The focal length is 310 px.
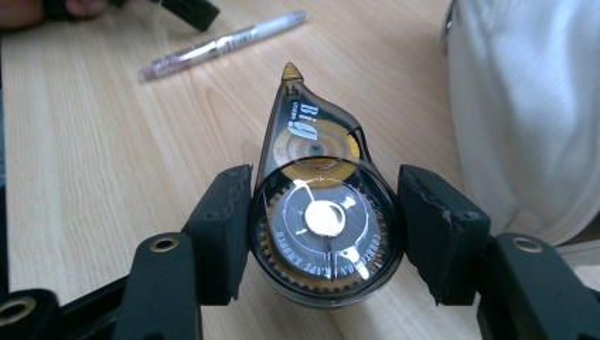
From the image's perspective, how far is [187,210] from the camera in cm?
16.1

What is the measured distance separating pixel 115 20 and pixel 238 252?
0.29 meters

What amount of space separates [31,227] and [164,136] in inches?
3.19

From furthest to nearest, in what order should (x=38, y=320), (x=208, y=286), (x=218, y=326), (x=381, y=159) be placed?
1. (x=381, y=159)
2. (x=218, y=326)
3. (x=208, y=286)
4. (x=38, y=320)

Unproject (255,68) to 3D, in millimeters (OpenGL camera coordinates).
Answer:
(-32, 77, -231)

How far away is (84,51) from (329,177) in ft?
0.84

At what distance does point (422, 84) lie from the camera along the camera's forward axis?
22.1 cm

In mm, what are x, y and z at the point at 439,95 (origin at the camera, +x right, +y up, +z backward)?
(98, 52, -214)

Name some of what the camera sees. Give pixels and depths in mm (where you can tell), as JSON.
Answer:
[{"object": "teardrop-shaped correction tape dispenser", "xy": [319, 206], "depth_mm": 89}, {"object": "white pencil case", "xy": [522, 106]}, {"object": "pen", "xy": [227, 44], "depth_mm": 236}]

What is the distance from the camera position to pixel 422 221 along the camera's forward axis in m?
0.08

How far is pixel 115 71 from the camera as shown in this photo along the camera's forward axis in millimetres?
230

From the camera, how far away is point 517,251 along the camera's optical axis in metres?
0.06

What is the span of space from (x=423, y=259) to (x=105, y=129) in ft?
0.65

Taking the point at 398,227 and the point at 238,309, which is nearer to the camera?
the point at 398,227

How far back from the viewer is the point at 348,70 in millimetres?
231

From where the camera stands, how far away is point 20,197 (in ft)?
0.54

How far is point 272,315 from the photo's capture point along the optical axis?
13.1 centimetres

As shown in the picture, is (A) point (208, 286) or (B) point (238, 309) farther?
(B) point (238, 309)
